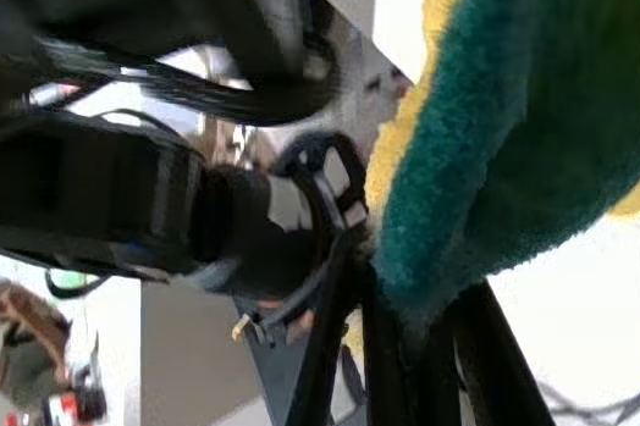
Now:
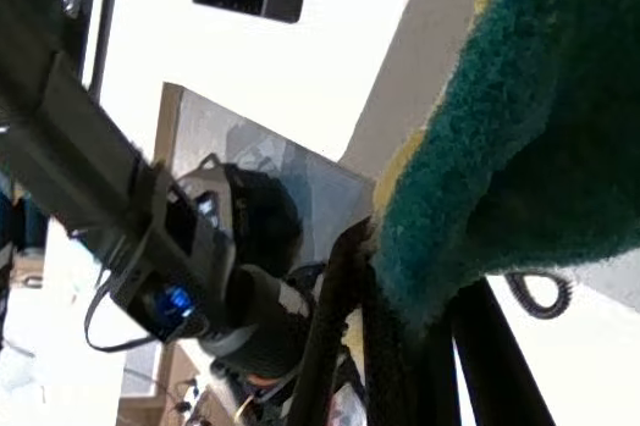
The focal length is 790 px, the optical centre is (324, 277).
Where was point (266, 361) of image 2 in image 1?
[263, 290]
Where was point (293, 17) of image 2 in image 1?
out of view
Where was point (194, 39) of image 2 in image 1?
out of view
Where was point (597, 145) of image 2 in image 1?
moved
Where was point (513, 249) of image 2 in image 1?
on the gripper
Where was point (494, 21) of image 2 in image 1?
on the gripper
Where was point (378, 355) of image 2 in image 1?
on the gripper
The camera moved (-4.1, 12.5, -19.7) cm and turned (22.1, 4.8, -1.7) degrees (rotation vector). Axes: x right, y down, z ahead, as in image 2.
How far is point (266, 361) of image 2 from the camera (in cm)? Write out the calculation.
Same point in image 1: (263, 290)
Lens distortion: small
Without the rotation = (263, 290) rotated by (-22.1, -4.8, 1.7) degrees = (181, 612)
Parallax in y = 612 - 361 = 251 px
Pixels from centre = 612 - 277 = 335 px
Depth = (focal length * move down - pixels from centre * move ahead) / parallax = (790 * 12.5 - 335 * (-19.7)) / 251 = (9875 - (-6599.5)) / 251 = 16474.5 / 251 = 65.6 cm
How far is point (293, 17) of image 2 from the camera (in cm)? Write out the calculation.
Same point in image 1: out of view, so can't triangulate
Depth ≈ 77.4 cm
